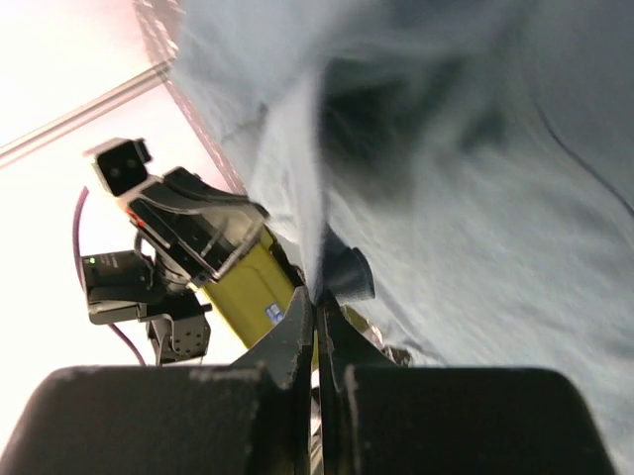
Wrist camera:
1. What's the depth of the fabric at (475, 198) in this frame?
~15.1 centimeters
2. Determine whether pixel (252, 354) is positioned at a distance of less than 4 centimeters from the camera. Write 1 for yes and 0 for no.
0
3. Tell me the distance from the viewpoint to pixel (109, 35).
~64.1 centimeters
